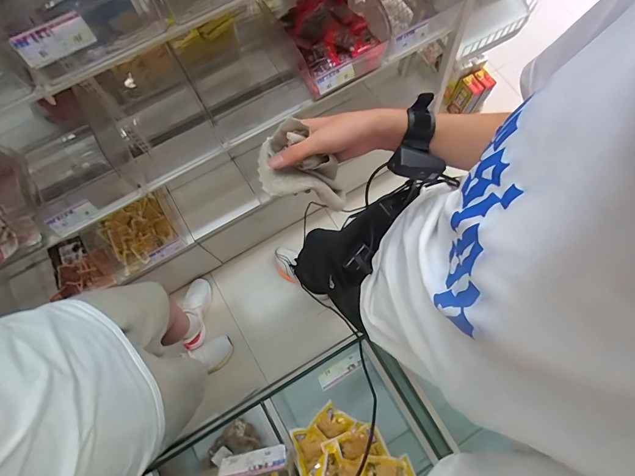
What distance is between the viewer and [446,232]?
0.420m

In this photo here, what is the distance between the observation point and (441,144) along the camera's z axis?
1.440 feet

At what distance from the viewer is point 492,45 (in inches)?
43.99

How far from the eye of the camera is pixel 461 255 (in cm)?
29.6

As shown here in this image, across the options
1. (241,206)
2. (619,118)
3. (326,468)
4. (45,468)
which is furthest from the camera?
(241,206)

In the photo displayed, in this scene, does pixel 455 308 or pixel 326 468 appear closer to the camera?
pixel 455 308

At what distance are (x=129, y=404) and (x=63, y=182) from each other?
1008 mm

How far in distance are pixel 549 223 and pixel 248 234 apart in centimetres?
148.0

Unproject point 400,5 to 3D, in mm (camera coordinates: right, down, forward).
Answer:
(275, -766, 1130)

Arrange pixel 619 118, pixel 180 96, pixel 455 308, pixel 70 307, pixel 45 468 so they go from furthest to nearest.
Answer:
pixel 180 96 > pixel 70 307 > pixel 45 468 > pixel 455 308 > pixel 619 118

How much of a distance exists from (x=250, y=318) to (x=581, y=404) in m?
1.384

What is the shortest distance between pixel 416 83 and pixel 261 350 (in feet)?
4.127

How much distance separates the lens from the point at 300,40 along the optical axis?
870mm

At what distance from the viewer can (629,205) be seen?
0.160 meters

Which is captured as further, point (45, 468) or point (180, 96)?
point (180, 96)

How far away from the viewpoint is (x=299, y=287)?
1521 mm

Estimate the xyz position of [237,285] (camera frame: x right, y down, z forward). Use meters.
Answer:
(-0.342, 0.203, 1.469)

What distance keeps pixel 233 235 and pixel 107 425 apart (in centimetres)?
105.3

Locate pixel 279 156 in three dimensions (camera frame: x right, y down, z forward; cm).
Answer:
(-4.5, -9.6, 40.5)

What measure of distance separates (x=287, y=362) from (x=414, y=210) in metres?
1.061

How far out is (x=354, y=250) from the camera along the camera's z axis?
59.3cm

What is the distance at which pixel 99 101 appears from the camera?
0.988m

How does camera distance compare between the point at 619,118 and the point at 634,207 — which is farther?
the point at 619,118
